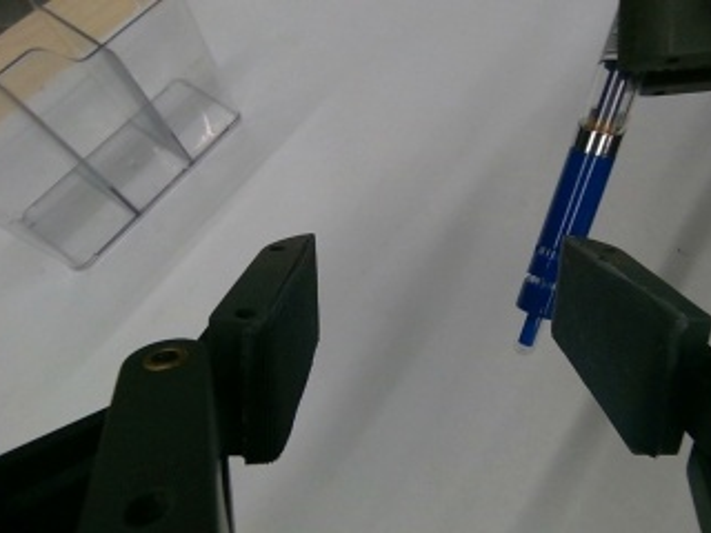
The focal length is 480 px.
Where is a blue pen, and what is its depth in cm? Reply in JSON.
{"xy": [592, 158], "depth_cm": 12.5}
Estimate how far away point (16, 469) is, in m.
0.062
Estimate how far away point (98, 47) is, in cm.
19.8
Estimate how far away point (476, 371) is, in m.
0.228
